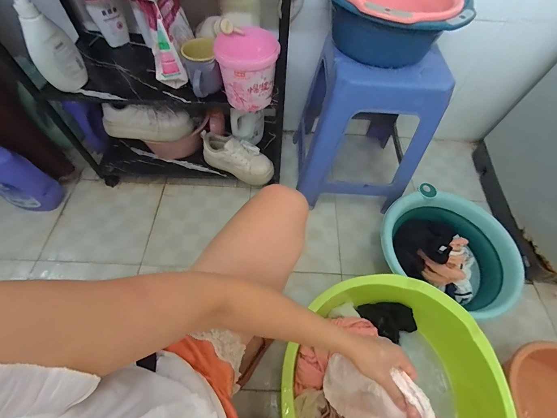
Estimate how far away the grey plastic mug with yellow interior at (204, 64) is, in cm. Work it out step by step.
Edges: (193, 38), (207, 96)
True span parallel to the image plane ≈ 13.8 cm
Span in the image = √((207 − 193)² + (96 − 38)²) = 60 px
Focal length ≈ 270 px
Distance from the camera = focal length × true span / span in the image = 270 × 13.8 / 60 = 62.1 cm
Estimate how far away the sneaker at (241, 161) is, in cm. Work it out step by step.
Edges: (201, 138), (274, 173)
True span parallel to the image plane ≈ 25.8 cm
Span in the image = √((274 − 201)² + (173 − 138)²) = 81 px
Distance from the camera = focal length × true span / span in the image = 270 × 25.8 / 81 = 86.0 cm
